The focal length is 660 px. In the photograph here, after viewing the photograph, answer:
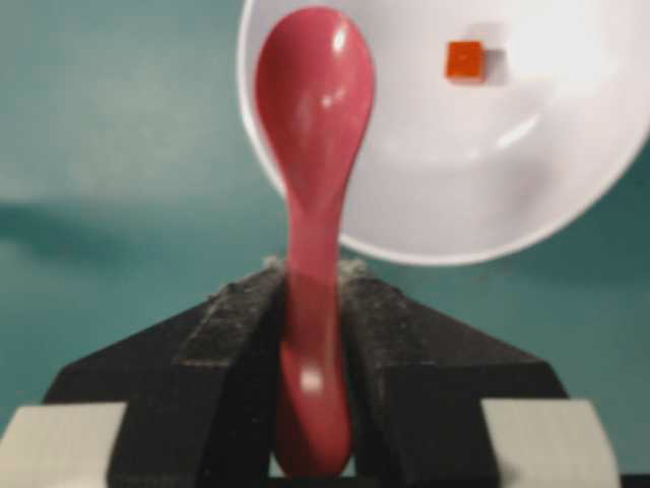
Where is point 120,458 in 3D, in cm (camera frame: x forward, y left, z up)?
(7.3, 2.2, -2.3)

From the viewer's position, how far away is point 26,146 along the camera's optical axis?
1.239 ft

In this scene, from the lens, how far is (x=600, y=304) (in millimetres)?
270

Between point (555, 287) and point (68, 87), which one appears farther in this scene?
point (68, 87)

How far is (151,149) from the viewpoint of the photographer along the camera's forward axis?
347mm

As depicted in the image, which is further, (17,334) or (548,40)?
(17,334)

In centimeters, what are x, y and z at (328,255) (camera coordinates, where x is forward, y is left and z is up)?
(16.0, -0.2, -0.1)

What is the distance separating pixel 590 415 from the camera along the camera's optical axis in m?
0.08

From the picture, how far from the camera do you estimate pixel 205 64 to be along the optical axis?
336 millimetres

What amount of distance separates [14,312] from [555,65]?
0.32 m

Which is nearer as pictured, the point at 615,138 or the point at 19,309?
the point at 615,138

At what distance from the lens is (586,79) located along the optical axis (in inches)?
9.68

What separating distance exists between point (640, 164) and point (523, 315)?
3.03 inches

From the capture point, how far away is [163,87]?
0.34 meters

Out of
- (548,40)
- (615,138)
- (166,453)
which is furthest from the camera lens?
(548,40)

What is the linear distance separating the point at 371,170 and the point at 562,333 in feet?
0.34

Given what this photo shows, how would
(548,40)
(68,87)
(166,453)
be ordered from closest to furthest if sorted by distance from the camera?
(166,453) < (548,40) < (68,87)

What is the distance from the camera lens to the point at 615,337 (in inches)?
10.56

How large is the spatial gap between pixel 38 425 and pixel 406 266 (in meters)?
0.23

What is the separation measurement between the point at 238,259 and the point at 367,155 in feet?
0.29

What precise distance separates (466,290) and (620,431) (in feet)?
0.27

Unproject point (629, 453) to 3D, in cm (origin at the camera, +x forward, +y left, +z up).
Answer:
(26.7, -12.5, -8.1)

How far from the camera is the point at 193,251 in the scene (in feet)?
1.11
